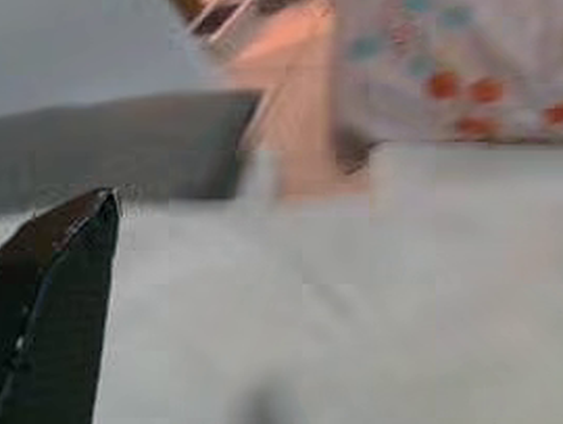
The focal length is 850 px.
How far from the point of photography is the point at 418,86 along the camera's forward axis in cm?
85.7

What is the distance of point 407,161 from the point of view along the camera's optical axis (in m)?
0.878

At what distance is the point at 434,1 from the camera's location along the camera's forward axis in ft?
2.661

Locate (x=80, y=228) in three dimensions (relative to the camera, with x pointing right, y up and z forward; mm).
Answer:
(-23, -2, 101)

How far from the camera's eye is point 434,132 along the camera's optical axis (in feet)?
2.876

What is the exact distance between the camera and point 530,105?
808mm

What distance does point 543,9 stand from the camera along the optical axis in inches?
29.65

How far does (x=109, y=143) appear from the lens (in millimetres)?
901

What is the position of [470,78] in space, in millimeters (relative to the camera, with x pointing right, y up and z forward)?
(184, 130, 822)

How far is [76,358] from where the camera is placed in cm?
9.4

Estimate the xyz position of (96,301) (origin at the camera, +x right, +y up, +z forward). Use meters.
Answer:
(-0.022, -0.010, 0.104)

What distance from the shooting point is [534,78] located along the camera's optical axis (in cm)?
78.5
